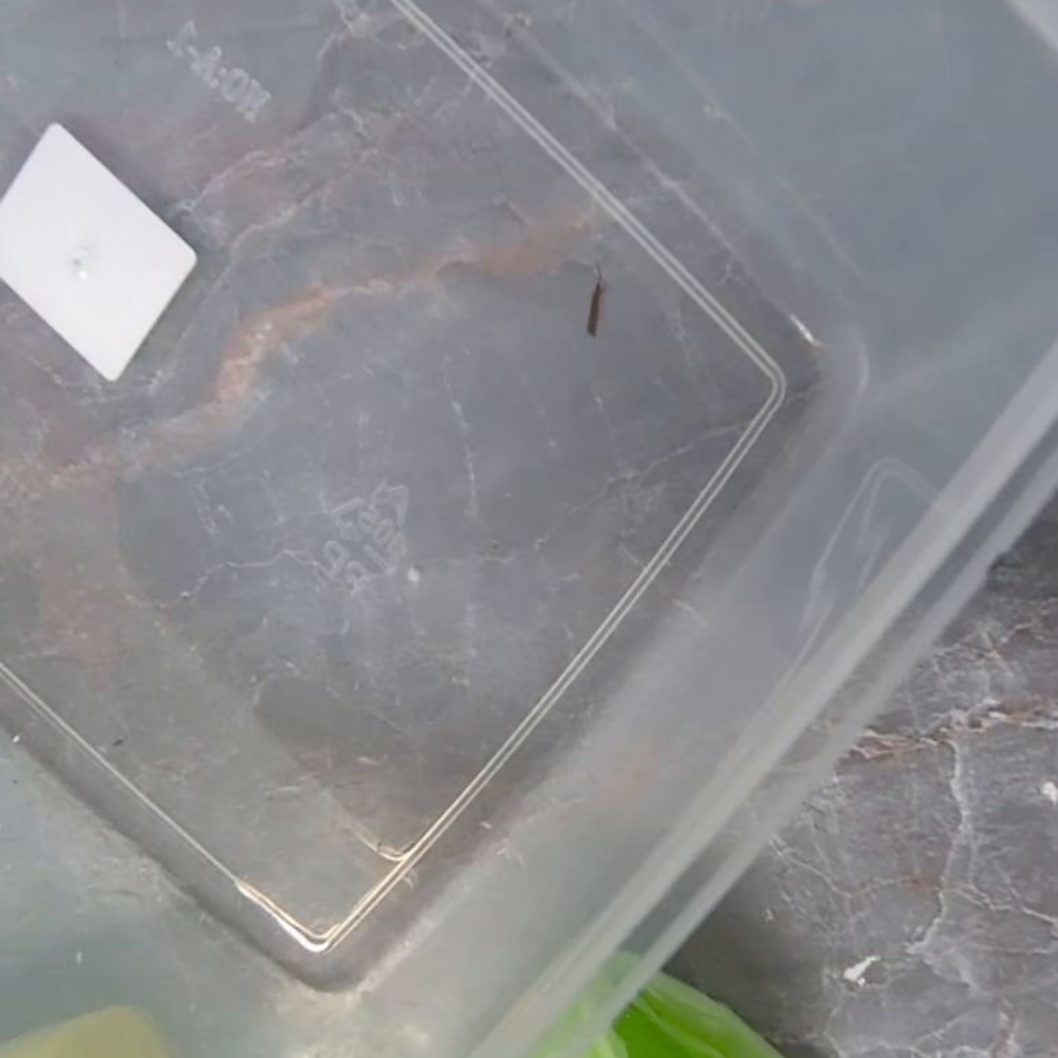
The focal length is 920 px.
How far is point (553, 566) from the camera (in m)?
0.182
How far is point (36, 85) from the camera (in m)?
0.189
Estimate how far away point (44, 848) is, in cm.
20.5
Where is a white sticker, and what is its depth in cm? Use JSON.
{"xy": [87, 254], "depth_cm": 19.1}
